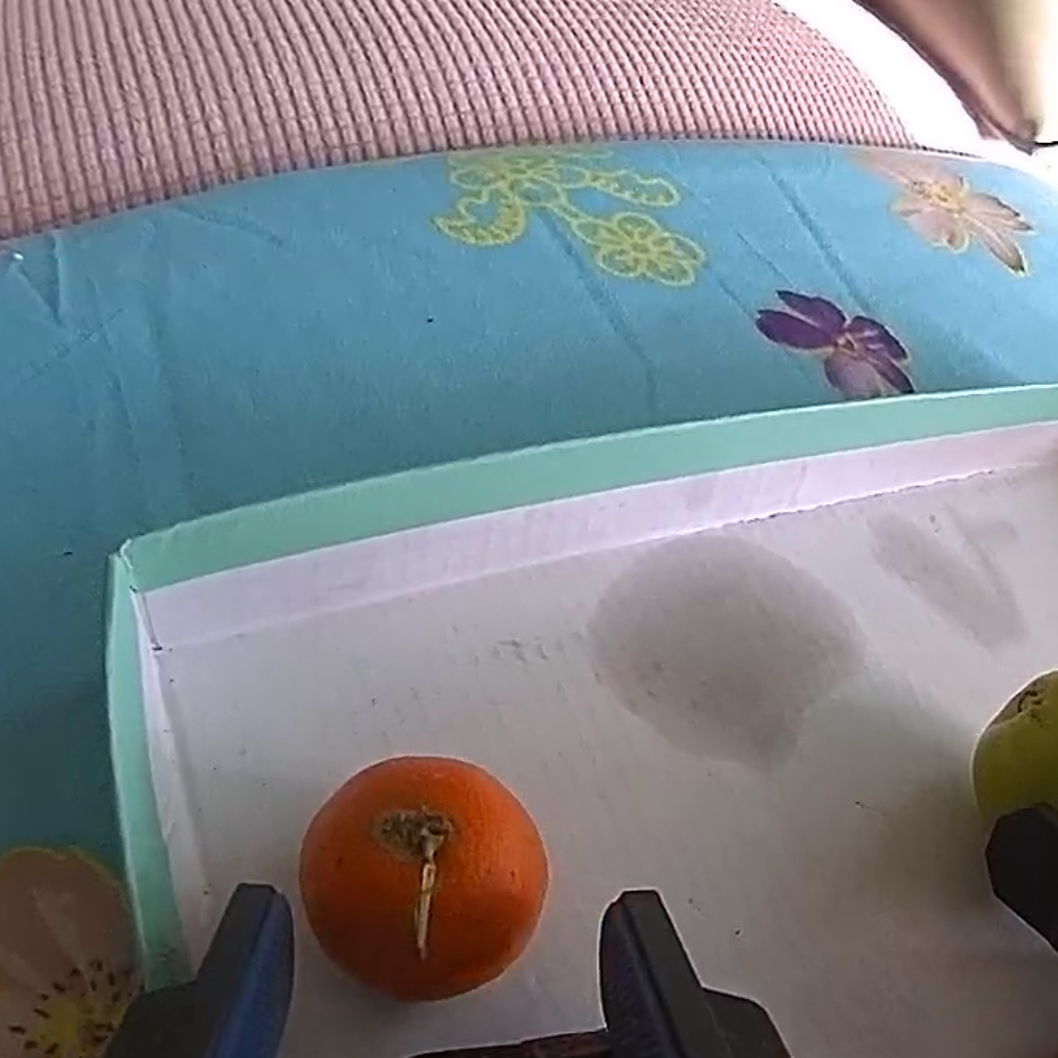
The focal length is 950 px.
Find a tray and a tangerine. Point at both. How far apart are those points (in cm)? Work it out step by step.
Tray: at (734, 655), depth ≈ 18.5 cm
Tangerine: at (424, 866), depth ≈ 12.7 cm
Difference across the image ≈ 6.8 cm
Depth difference = 18.5 − 12.7 = 5.8 cm
Straight-line distance = √(difference across the image² + depth difference²) = √(6.8² + 5.8²) = 8.9 cm
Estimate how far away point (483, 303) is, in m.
0.23
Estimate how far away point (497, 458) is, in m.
0.17
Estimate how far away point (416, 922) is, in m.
0.13
